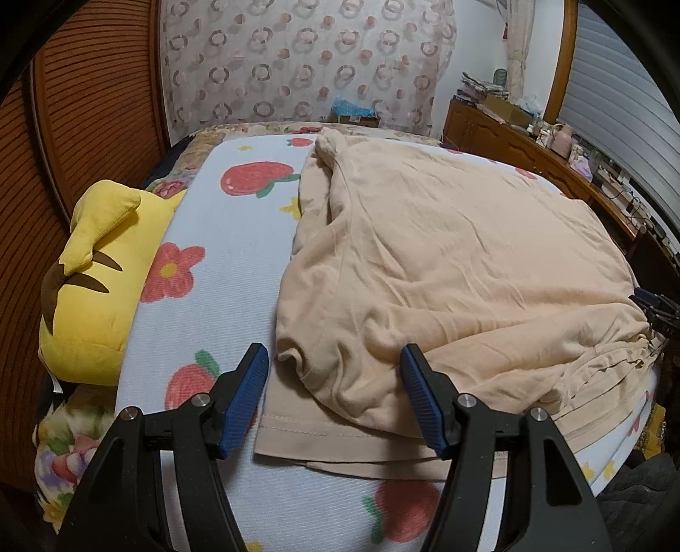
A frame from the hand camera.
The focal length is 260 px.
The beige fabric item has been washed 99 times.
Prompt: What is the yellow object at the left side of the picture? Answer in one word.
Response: Plush

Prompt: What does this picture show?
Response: A beige piece of clothing lies on a white surface printed with fruit and flowers in a bedroom, with a gripper's two black and blue fingers in front of it.

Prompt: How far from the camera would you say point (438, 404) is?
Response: The range from the camera to point (438, 404) is 7.2 centimeters.

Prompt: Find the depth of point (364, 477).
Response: The camera depth at point (364, 477) is 8.4 centimeters.

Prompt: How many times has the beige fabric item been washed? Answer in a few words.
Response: 99 times

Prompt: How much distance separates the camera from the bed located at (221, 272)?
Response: Measured from the camera, the bed located at (221, 272) is 14.7 centimeters away.

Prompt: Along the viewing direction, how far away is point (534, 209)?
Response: Point (534, 209) sits 25.5 centimeters from the camera.

